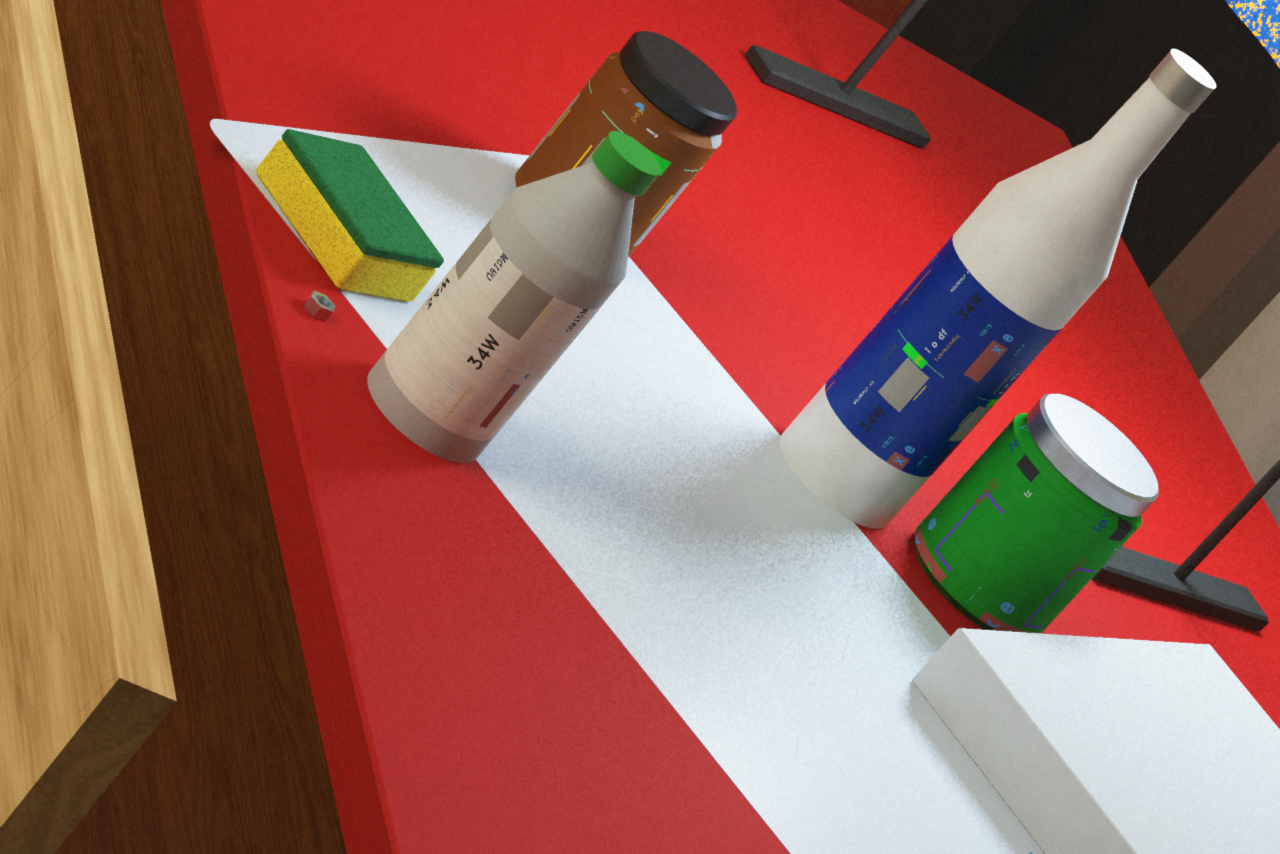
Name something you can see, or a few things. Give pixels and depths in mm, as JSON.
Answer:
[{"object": "nut", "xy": [319, 306], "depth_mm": 1855}, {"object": "jar", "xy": [1036, 516], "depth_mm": 2052}]

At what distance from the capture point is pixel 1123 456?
2086 mm

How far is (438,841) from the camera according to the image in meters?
1.569

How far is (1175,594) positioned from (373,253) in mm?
624

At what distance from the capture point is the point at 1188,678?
82.94 inches

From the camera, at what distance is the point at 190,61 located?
203.1cm

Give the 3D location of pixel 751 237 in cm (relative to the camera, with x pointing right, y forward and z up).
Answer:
(6.6, 231.2, 11.3)

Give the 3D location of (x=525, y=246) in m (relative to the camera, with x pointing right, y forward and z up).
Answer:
(-0.053, 1.783, 0.083)

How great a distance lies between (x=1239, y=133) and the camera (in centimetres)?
434.7

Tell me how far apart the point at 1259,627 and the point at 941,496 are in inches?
10.54

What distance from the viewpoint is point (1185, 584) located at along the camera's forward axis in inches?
90.46

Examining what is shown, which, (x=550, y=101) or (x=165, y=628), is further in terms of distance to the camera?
(x=165, y=628)

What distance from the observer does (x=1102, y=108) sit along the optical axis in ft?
15.020

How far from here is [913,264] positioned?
8.065 feet

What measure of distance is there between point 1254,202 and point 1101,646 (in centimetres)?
122.7

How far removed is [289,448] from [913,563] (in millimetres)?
458

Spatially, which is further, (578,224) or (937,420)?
(937,420)

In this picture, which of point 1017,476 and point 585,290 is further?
point 1017,476
